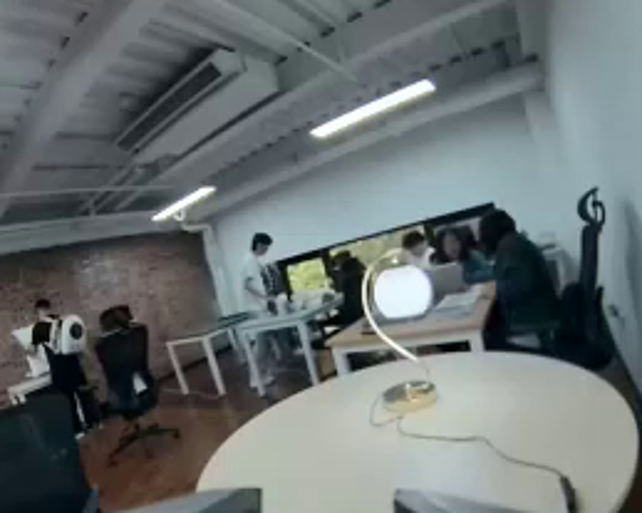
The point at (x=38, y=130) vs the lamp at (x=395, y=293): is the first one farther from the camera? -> yes
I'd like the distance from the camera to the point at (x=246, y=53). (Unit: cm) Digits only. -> 289.3
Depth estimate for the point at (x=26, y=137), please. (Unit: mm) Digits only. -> 2520
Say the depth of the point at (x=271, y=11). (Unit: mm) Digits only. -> 2510
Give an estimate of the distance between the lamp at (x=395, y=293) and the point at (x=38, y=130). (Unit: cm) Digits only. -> 292.8
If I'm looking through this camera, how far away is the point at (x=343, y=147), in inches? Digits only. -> 171.8
